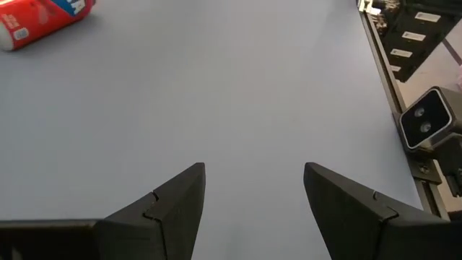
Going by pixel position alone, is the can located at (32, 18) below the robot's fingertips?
No.

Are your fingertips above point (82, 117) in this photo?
No.

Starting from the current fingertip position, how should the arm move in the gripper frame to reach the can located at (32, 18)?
Approximately 22.6 centimeters left, 8.6 centimeters up and 17.9 centimeters forward.

